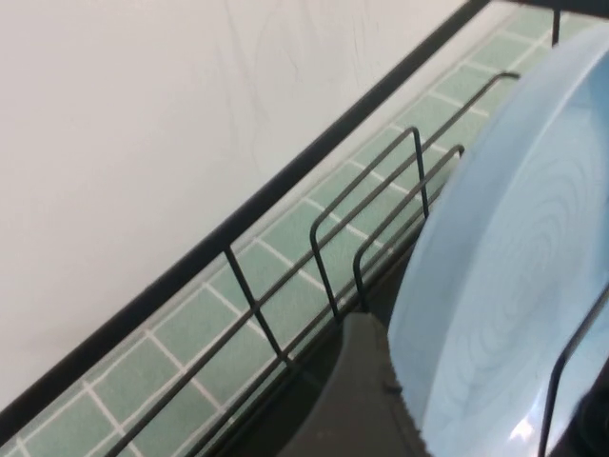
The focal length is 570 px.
1. Roughly how far is the spot at pixel (331, 76) from the spot at pixel (313, 300) in the actual scene?
0.172 m
2. Using depth, how far is the spot at pixel (534, 36) from the spot at pixel (84, 110)?
0.384 m
3. So how far away from us is the spot at pixel (331, 76) in this picture?
0.435 m
4. In this picture, how far from the camera is the spot at pixel (117, 86)?
0.328 m
5. How much distance separates the camera from the spot at pixel (84, 110)?
0.321 m
6. What's the camera's distance to the spot at pixel (313, 300)?
0.382 m
7. Can you tell how far the spot at pixel (328, 23) is from the camera?
0.411 m
